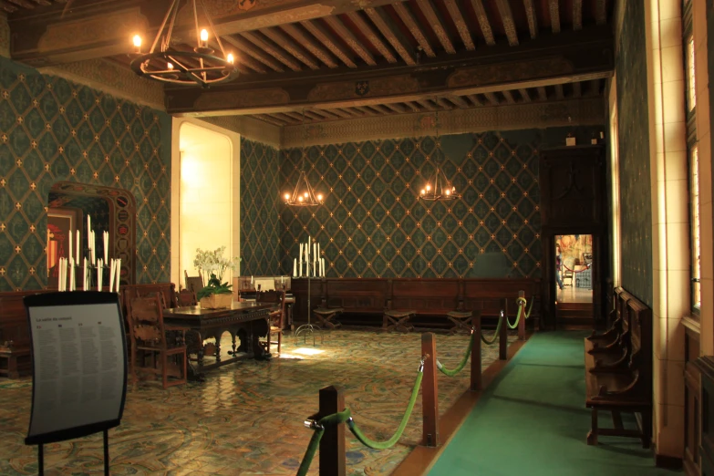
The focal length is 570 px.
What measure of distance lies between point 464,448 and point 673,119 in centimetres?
295

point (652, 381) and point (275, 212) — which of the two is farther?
point (275, 212)

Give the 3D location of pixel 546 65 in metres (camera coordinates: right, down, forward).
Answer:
(2.93, -2.67, 8.84)

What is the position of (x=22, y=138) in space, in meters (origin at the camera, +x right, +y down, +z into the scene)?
(-4.81, -1.44, 8.21)

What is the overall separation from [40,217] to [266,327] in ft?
12.2

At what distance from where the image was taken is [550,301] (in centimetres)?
1186

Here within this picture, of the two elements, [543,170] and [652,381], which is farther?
[543,170]

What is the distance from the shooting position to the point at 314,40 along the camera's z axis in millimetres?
8969

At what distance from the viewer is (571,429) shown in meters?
5.05

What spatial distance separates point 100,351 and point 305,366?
5.36m

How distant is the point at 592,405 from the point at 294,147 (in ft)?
36.6

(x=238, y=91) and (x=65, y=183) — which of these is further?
(x=238, y=91)

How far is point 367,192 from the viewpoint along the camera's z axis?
13.7 meters

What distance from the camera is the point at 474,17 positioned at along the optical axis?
8.45 metres

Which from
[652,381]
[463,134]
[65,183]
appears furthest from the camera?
[463,134]

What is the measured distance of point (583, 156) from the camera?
11430 millimetres

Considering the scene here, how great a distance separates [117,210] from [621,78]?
813 centimetres

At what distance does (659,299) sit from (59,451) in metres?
4.72

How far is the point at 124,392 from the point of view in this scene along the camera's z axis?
296 cm

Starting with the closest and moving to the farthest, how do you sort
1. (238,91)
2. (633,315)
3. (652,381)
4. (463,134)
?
1. (652,381)
2. (633,315)
3. (238,91)
4. (463,134)

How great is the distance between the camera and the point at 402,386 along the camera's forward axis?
6758 millimetres

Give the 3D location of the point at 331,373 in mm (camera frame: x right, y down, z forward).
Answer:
(-339, 1798, 7586)

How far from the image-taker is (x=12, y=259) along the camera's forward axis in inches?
316
